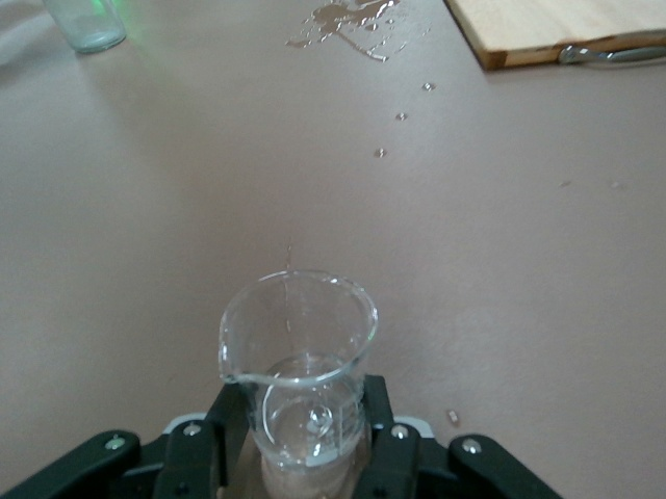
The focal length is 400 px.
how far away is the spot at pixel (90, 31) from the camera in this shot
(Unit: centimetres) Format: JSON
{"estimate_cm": 49.6}
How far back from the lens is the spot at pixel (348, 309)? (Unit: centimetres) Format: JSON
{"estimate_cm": 20.9}
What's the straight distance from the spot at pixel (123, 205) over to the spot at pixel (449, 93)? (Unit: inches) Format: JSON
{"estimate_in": 10.7}
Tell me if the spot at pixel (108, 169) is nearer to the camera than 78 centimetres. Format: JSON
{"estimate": true}
